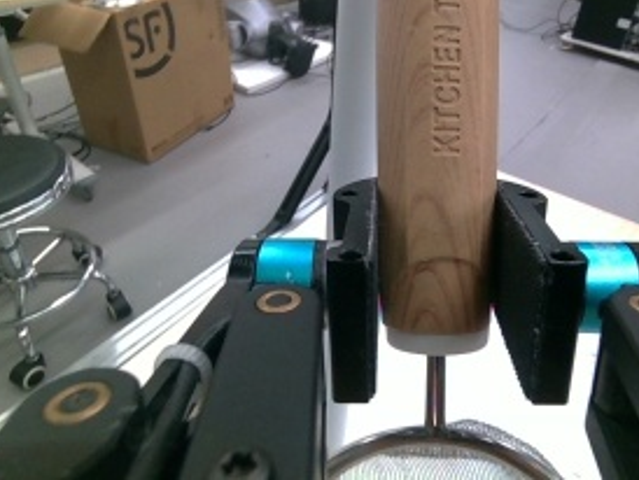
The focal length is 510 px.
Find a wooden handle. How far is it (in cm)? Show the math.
Position in the image: (437, 17)
Endpoints: (378, 137), (495, 137)
Span in pixels = 495 - 378 = 117 px
Physical span ≈ 2.3 cm
Depth = focal length · physical span / span in pixels = 510 · 2.3 / 117 = 10.0 cm
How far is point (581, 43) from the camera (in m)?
3.13
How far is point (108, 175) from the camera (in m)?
1.74
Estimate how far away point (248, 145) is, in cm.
198.5
